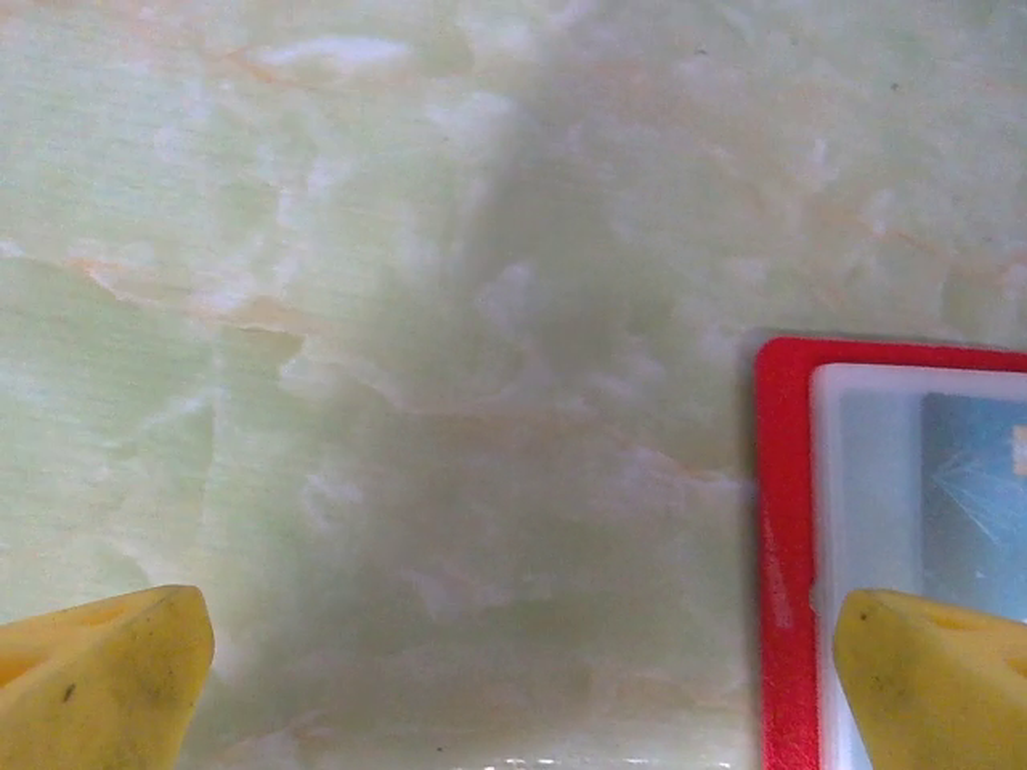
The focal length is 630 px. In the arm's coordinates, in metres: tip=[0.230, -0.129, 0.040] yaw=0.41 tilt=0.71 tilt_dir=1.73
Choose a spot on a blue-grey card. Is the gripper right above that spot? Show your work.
Blue-grey card: at (974, 437)
Where the gripper would land: (491, 561)
Gap right in the image ≈ 0.103 m
Gap up in the image ≈ 0.025 m
Image right, in the arm's axes = (cos(yaw), sin(yaw)) = (cos(0.41), sin(0.41)) = (0.917, 0.399)
Image up, in the arm's axes = (-sin(yaw), cos(yaw)) = (-0.399, 0.917)
Move = gap right × image right + gap up × image up = 0.103 × (0.917, 0.399) + 0.025 × (-0.399, 0.917) = (0.084, 0.064) m
Target = tip + move = (0.230, -0.129) + (0.084, 0.064) = (0.314, -0.065) m
Length of the move = √(0.084² + 0.064²) = 0.106 m
Lined up (within 0.02 m)? 0.106 ≥ 0.02, so no
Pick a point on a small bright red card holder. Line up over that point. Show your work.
Small bright red card holder: at (790, 360)
Where the gripper would land: (491, 561)
Gap right in the image ≈ 0.063 m
Gap up in the image ≈ 0.041 m
Image right, in the arm's axes = (cos(yaw), sin(yaw)) = (cos(0.41), sin(0.41)) = (0.917, 0.399)
Image up, in the arm's axes = (-sin(yaw), cos(yaw)) = (-0.399, 0.917)
Move = gap right × image right + gap up × image up = 0.063 × (0.917, 0.399) + 0.041 × (-0.399, 0.917) = (0.041, 0.063) m
Target = tip + move = (0.230, -0.129) + (0.041, 0.063) = (0.271, -0.066) m
Length of the move = √(0.041² + 0.063²) = 0.075 m
Already lined up (within 0.02 m)? 0.075 ≥ 0.02, so no
